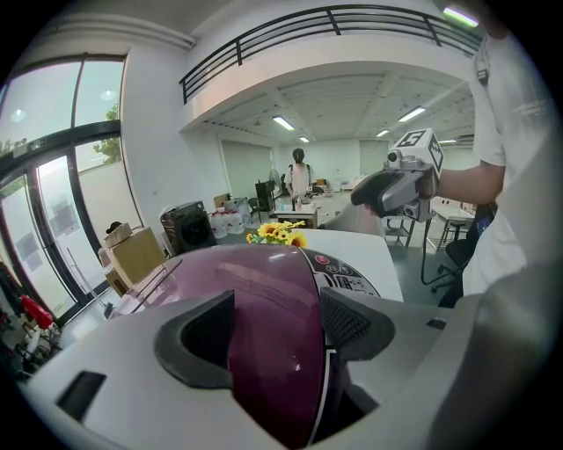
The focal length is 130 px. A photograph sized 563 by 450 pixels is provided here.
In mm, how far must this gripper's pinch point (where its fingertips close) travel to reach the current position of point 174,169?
3202

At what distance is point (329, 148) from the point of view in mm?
4840

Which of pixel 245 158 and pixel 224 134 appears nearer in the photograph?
pixel 224 134

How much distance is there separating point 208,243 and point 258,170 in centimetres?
389.8

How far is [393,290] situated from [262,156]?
596.7 cm

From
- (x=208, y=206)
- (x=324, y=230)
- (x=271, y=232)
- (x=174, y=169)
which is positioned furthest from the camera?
(x=208, y=206)

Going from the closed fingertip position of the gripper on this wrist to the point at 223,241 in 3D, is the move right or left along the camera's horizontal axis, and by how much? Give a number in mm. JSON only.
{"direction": "left", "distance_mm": 1083}

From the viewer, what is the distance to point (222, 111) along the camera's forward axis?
2224mm

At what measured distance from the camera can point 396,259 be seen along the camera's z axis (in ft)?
5.123

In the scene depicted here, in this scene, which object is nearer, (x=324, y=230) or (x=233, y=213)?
(x=324, y=230)

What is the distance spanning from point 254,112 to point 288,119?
3.559 ft

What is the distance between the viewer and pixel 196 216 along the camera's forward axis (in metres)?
1.917

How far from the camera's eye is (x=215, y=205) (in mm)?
3341

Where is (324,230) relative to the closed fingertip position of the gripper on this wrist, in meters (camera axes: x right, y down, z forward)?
(0.245, -0.025, 0.588)

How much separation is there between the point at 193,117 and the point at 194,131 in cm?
68.4

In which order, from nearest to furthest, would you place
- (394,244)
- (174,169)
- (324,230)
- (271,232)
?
(271,232), (324,230), (394,244), (174,169)

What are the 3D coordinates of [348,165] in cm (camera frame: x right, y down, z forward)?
(294.7, -248.2, 485.1)

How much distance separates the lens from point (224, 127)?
3152 mm

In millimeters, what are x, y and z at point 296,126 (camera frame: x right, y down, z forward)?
(620, -3335, 3826)

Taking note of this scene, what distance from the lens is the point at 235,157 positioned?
12.720 ft

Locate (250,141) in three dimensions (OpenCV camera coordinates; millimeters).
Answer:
(-985, -3041, 4318)

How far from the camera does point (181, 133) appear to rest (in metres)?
2.146

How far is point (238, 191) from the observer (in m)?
4.191

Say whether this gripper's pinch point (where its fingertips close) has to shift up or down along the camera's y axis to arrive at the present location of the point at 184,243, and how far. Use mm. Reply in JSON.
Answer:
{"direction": "down", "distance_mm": 208}

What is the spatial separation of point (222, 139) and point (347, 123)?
13.261 ft

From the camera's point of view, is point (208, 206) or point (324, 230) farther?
point (208, 206)

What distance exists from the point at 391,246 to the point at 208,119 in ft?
15.154
